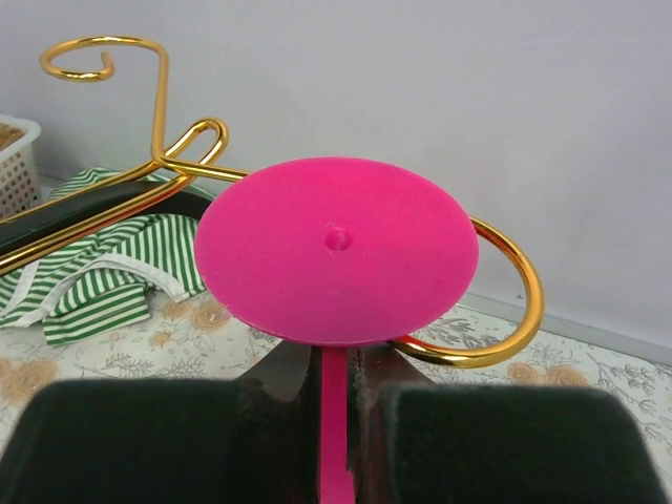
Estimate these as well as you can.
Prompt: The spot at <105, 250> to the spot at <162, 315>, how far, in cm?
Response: Around 10.7 centimetres

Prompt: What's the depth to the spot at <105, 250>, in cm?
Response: Around 46.1 centimetres

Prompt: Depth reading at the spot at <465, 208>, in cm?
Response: Around 40.1 centimetres

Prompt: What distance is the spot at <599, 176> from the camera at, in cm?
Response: Around 33.4 centimetres

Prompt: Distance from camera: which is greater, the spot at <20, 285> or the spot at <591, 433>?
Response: The spot at <20, 285>

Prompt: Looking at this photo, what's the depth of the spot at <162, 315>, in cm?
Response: Around 43.3 centimetres

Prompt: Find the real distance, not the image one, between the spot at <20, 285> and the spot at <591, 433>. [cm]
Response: Around 55.1 centimetres

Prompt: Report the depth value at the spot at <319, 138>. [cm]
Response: Around 40.5 centimetres

